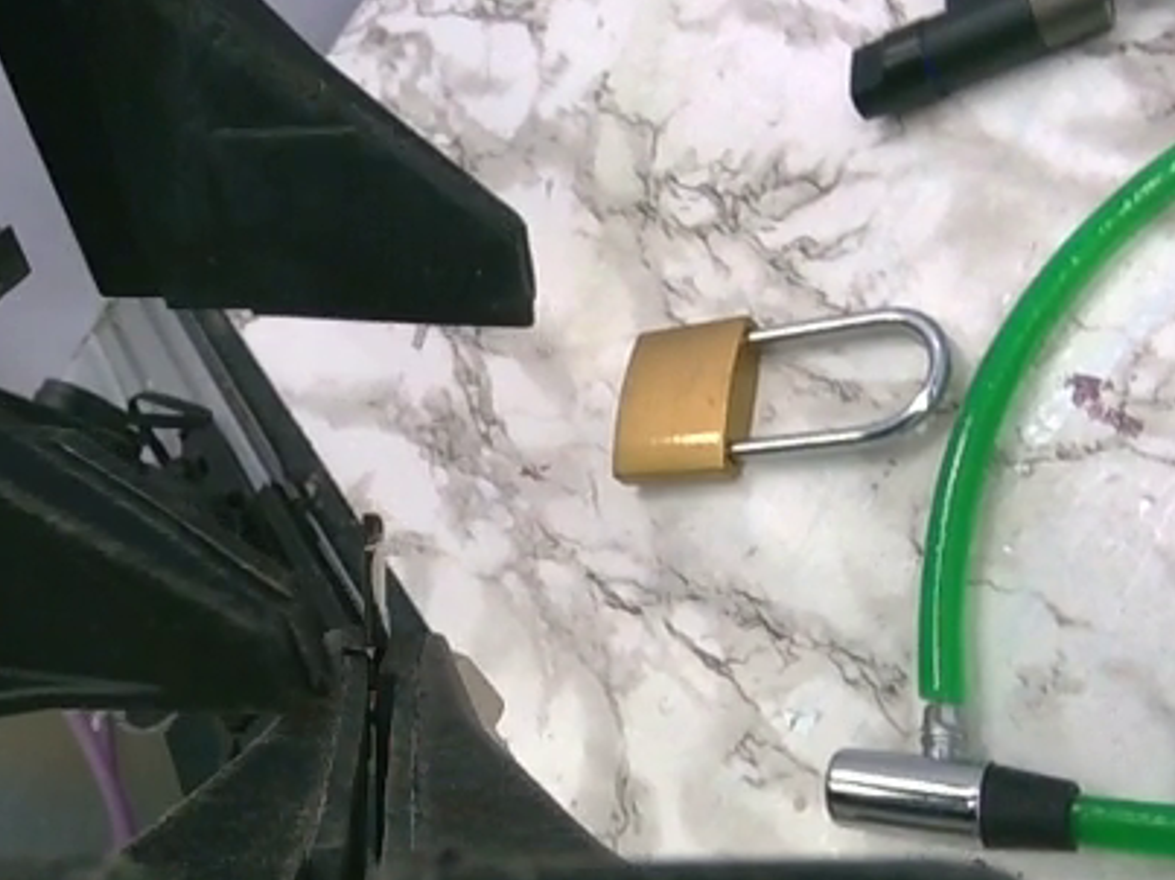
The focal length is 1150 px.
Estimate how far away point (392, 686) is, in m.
0.121
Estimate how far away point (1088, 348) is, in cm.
31.4
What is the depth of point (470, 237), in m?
0.156
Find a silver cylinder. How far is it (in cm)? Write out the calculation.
Pixel: (873, 788)
Endpoints: (827, 782), (978, 802)
Apparent size = sqrt((978 - 827)^2 + (802 - 782)^2) = 152 px
Real size ≈ 3.7 cm
Depth = focal length * real size / apparent size = 1150 * 3.7 / 152 = 28.0 cm
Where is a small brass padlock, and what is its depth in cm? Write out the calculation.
Pixel: (689, 383)
Endpoints: (620, 406), (948, 379)
Apparent size = sqrt((948 - 620)^2 + (406 - 379)^2) = 329 px
Real size ≈ 11.1 cm
Depth = focal length * real size / apparent size = 1150 * 11.1 / 329 = 38.8 cm
